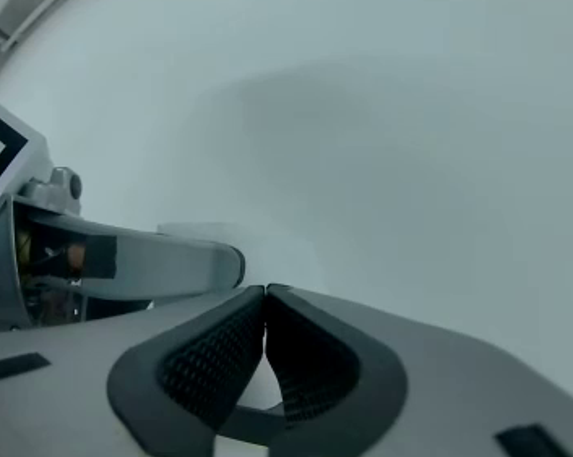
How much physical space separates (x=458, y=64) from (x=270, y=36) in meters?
0.225

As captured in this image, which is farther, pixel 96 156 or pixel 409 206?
pixel 96 156

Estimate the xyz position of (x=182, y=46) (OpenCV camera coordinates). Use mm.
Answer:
(-161, -271, 284)

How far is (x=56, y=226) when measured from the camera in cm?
9.6

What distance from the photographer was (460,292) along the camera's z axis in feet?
0.565

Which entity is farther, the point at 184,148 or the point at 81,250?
the point at 184,148

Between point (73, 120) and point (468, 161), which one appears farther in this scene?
point (73, 120)

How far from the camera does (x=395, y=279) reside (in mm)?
185

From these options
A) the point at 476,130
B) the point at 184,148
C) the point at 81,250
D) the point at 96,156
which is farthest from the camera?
the point at 96,156

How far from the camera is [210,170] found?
23.7 cm

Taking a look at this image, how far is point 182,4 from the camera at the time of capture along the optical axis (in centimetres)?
31.1

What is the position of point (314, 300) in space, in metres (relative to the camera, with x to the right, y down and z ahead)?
(0.012, 0.030, 0.106)

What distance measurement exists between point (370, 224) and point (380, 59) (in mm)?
171

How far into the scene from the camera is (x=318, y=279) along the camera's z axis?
0.198 metres

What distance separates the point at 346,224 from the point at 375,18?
0.245 meters

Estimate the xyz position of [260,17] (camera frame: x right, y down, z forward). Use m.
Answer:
(-0.033, -0.287, 0.253)

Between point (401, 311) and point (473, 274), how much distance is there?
0.062m

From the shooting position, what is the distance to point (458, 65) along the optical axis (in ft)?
0.607

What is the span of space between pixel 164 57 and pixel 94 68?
0.234 metres

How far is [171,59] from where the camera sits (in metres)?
0.285

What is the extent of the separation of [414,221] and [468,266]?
5.5 centimetres

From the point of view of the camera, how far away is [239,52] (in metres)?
0.252

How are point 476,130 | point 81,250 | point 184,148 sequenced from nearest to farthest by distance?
1. point 81,250
2. point 476,130
3. point 184,148
